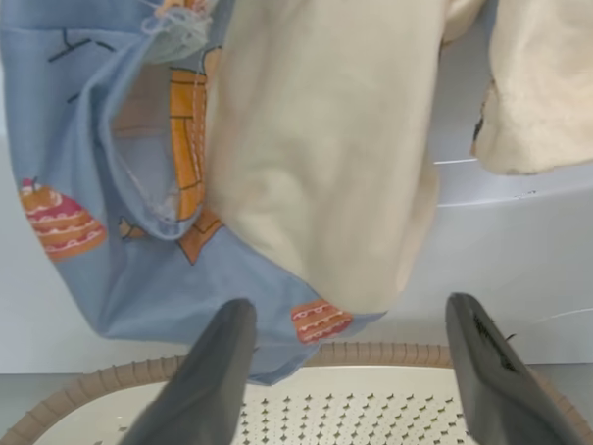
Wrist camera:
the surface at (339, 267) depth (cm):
13.6
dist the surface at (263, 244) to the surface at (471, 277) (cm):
14.5
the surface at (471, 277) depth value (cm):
24.5
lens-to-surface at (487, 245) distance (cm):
21.8
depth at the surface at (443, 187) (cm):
19.2
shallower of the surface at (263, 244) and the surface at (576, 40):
surface at (576, 40)
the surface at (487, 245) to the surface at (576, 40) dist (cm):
13.5
